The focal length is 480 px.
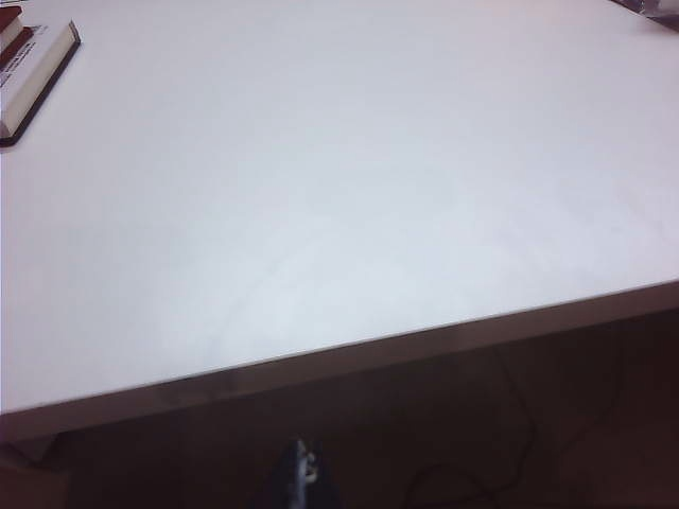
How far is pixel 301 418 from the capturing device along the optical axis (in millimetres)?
961

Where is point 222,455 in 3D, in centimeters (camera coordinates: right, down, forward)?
(-23.5, 38.6, 92.3)

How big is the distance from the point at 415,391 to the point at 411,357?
2.618 ft

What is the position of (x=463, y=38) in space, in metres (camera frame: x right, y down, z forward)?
(0.101, -0.185, 0.418)

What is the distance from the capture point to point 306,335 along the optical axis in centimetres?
22.1

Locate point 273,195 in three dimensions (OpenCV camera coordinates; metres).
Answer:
(-0.044, -0.035, 0.290)

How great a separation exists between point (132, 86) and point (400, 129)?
227mm

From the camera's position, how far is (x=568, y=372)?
97.8cm

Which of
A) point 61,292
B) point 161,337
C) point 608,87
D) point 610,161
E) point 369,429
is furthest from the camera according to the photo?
point 369,429

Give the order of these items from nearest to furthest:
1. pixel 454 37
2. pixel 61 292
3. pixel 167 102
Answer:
pixel 61 292 < pixel 167 102 < pixel 454 37

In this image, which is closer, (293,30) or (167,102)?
(167,102)

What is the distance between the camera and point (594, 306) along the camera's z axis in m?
0.229

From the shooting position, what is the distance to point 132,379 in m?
0.211

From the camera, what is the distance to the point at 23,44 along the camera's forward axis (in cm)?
40.9

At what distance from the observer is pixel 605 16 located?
43.2cm

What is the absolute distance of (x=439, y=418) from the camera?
0.934 metres

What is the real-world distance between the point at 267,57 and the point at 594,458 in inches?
33.86

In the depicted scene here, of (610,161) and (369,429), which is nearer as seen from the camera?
(610,161)

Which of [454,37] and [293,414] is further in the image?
[293,414]

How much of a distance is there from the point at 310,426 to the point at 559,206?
794 mm

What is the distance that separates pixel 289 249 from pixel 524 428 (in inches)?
31.97

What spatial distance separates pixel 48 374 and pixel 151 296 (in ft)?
0.179

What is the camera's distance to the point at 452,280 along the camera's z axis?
0.237 meters
